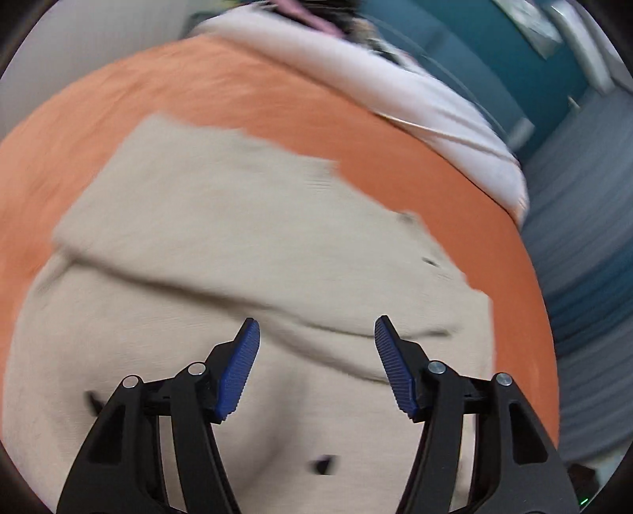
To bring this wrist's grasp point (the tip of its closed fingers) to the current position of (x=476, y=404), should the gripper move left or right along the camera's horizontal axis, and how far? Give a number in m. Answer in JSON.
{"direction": "right", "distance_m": 0.055}

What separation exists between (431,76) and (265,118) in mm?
1295

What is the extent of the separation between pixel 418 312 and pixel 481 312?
0.576ft

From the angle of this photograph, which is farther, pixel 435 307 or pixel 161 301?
pixel 435 307

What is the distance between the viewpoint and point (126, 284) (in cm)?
13.4

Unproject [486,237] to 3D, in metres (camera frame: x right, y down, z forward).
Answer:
(0.484, -0.056, 0.566)

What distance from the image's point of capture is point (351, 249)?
25.8 cm

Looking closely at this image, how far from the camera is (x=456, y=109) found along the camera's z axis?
0.687 metres

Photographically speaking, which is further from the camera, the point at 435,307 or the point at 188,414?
the point at 435,307

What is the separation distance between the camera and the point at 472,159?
0.755 meters

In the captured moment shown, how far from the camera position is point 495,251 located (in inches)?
22.26

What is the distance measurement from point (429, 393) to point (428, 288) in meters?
0.248

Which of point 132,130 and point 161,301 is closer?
point 161,301

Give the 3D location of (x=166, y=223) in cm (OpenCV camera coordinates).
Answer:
(-12.1, -2.7, 17.1)

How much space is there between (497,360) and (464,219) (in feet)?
1.160

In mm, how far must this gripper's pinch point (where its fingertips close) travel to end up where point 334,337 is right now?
75

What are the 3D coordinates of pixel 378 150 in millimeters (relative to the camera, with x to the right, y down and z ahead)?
(131, -223, 464)

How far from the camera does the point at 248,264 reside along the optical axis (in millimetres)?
192

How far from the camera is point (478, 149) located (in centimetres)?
75.8

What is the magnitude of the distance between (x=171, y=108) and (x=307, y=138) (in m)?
0.218

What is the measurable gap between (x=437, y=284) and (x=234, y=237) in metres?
0.264

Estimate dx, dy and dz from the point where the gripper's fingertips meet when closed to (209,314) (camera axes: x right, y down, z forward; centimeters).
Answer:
(-7.5, 0.6, 2.7)

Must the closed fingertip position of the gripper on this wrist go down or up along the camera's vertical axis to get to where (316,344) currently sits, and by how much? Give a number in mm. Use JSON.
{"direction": "down", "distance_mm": 35}

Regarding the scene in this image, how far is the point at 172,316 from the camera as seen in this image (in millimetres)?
143

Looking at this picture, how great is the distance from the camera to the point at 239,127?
29.4 centimetres

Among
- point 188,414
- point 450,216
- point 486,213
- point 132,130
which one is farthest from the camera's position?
point 486,213

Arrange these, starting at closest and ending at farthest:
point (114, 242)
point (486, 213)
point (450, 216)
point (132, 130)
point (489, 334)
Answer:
point (114, 242) < point (132, 130) < point (489, 334) < point (450, 216) < point (486, 213)
